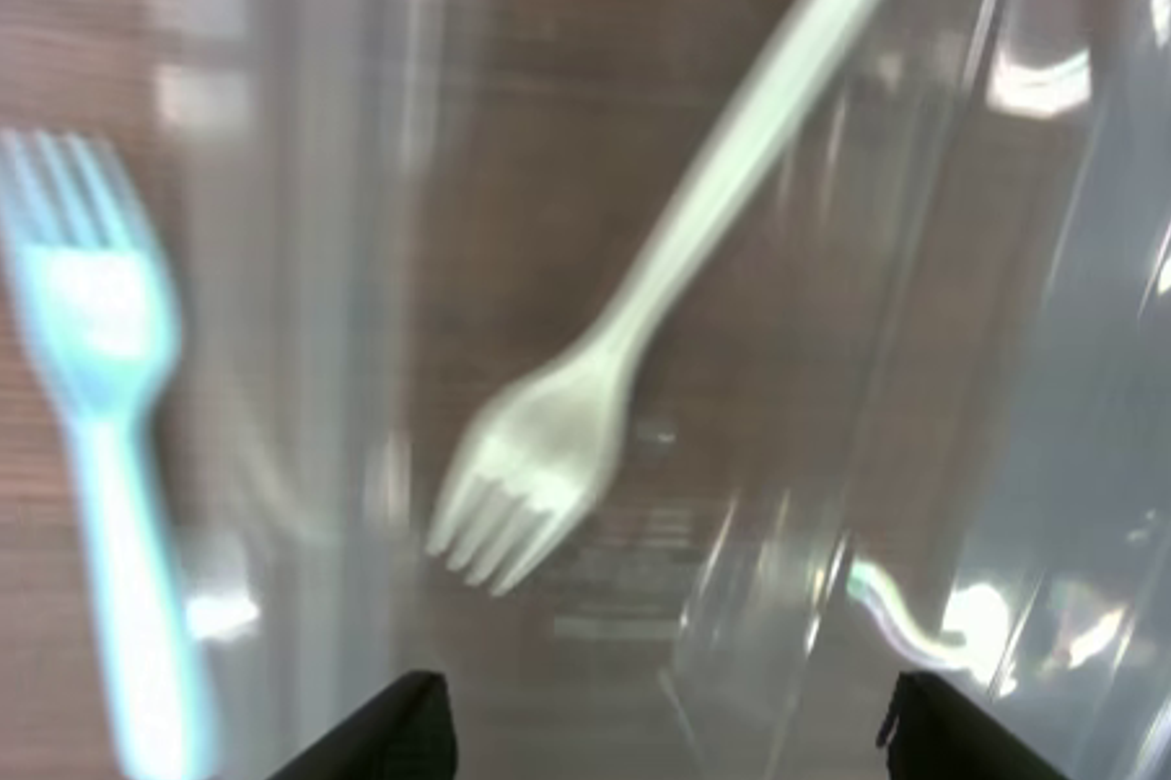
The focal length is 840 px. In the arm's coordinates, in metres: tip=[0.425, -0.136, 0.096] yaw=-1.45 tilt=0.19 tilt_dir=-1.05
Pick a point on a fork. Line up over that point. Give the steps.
Fork: at (532, 467)
Where the gripper would land: (594, 391)
Offset right in the picture ≈ -0.015 m
Offset up in the picture ≈ -0.018 m
Picture right, in the arm's axes = (cos(yaw), sin(yaw)) = (cos(-1.45), sin(-1.45)) = (0.121, -0.993)
Picture up, in the arm's axes = (-sin(yaw), cos(yaw)) = (0.993, 0.121)
Move = offset right × picture right + offset up × picture up = -0.015 × (0.121, -0.993) + (-0.018) × (0.993, 0.121) = (-0.020, 0.013) m
Goal = tip + move = (0.425, -0.136) + (-0.020, 0.013) = (0.405, -0.123) m
Length of the move = √((-0.020)² + 0.013²) = 0.024 m
Already lined up (within 0.02 m)? 0.024 ≥ 0.02, so no
